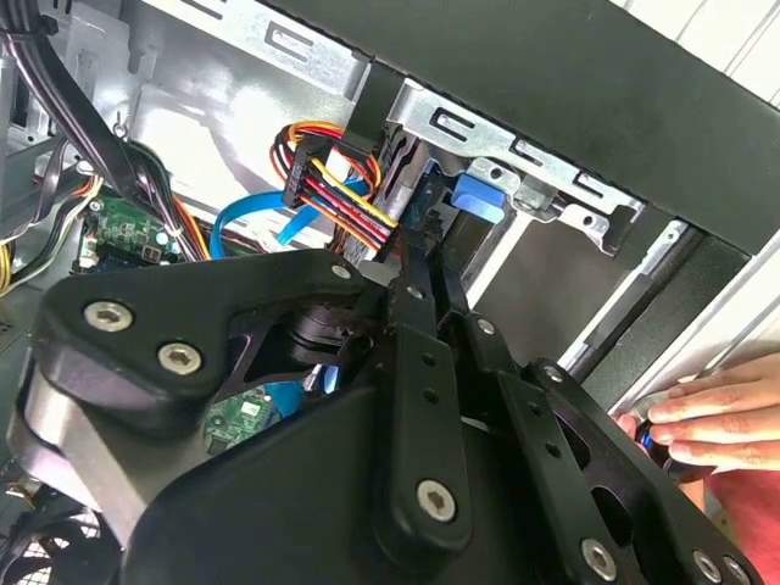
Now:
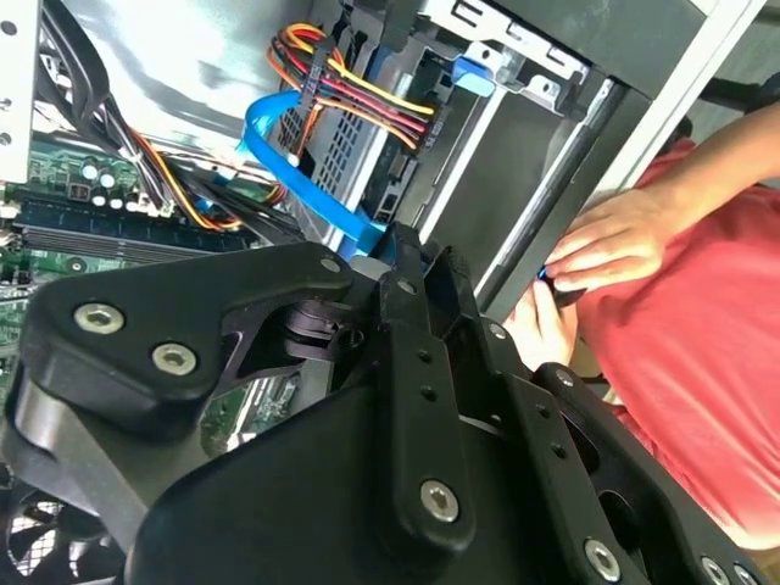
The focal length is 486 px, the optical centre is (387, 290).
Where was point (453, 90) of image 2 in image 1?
[460, 212]
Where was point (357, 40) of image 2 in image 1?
[399, 145]
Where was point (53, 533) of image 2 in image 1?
[50, 569]
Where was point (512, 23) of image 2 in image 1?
[518, 141]
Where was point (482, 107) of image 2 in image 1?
[499, 235]
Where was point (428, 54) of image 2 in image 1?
[434, 167]
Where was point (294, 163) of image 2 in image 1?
hidden
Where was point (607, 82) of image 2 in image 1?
[676, 224]
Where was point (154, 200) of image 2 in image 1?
hidden
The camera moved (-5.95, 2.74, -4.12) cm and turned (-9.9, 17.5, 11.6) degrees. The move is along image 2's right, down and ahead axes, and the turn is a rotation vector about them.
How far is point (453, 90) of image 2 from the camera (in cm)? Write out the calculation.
Same point in image 1: (460, 212)
Lens distortion: small
Corrected for the turn = (460, 212) rotated by (9.9, -17.5, -11.6) degrees = (284, 123)
Shift in x = 284 − 453 = -169 px
Pixels from centre = 284 − 387 = -103 px
Depth = (focal length × move right − pixels from centre × move ahead) ÷ shift = (486 × (-5.95) − (-103) × (-4.12)) ÷ (-169) = (-2891.7 − 424.36) ÷ (-169) = -3316.06 ÷ (-169) = 19.6 cm
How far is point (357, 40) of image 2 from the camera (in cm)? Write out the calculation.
Same point in image 1: (399, 145)
Lens distortion: small
Corrected for the turn = (399, 145) rotated by (9.9, -17.5, -11.6) degrees = (199, 54)
Shift in x = 199 − 357 = -158 px
Pixels from centre = 199 − 387 = -188 px
Depth = (focal length × move right − pixels from centre × move ahead) ÷ shift = (486 × (-5.95) − (-188) × (-4.12)) ÷ (-158) = (-2891.7 − 774.56) ÷ (-158) = -3666.26 ÷ (-158) = 23.2 cm
